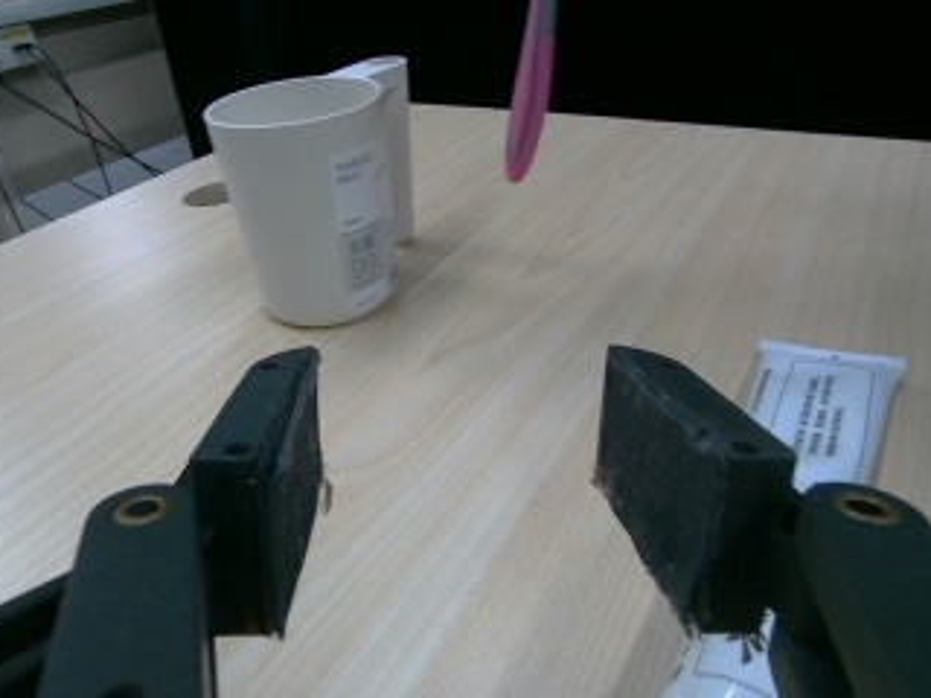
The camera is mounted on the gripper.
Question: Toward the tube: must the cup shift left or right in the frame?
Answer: Right

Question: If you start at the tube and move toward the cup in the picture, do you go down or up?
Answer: Up

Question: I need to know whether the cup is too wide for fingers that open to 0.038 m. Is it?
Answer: Yes

